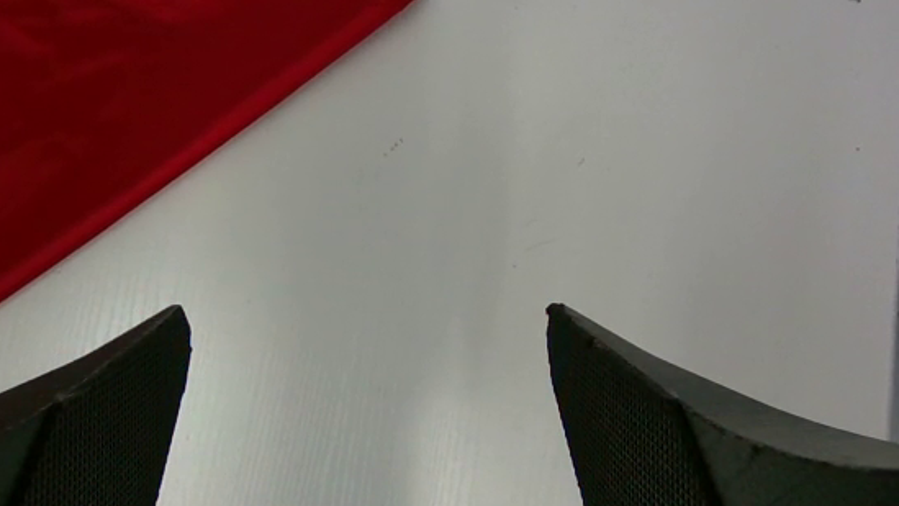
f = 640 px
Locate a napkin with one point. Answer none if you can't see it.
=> (15, 105)
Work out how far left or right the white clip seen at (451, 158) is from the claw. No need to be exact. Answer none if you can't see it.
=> none
